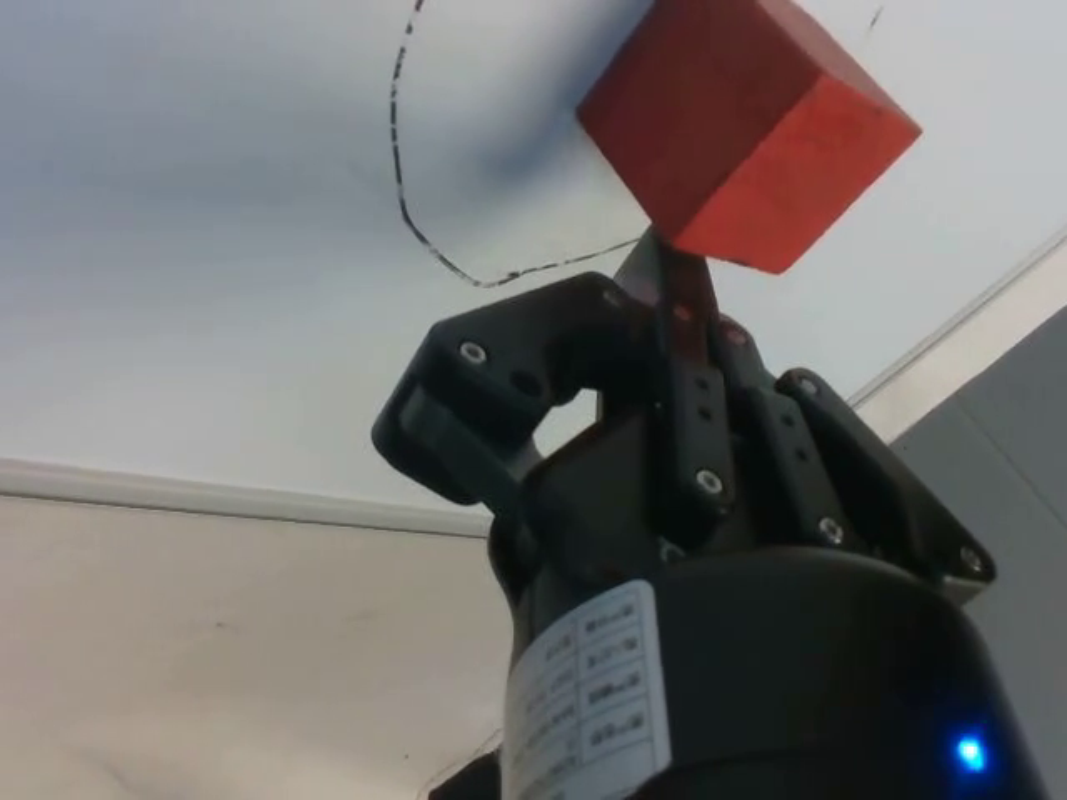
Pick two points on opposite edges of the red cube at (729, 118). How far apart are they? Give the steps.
Actual size ≈ 6.7 cm
Edges: (639, 28), (832, 222)
Apparent size = √((832 − 639)² + (222 − 28)²) = 274 px
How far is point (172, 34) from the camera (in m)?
0.209
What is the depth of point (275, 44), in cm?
22.0
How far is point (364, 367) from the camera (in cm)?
32.9
